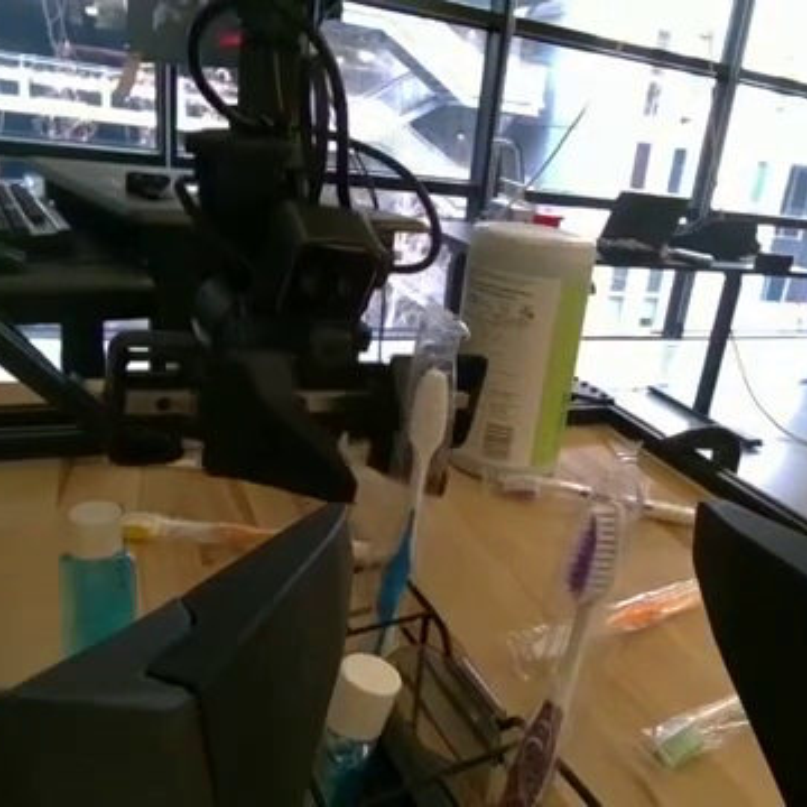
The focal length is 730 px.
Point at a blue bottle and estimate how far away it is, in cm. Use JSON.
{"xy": [97, 563], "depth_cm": 34.2}
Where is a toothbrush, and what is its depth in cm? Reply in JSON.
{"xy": [431, 395], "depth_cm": 28.8}
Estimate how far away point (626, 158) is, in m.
3.94
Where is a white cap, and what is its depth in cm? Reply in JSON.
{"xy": [370, 682], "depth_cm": 25.1}
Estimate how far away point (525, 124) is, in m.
3.67
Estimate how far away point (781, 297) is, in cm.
476.0
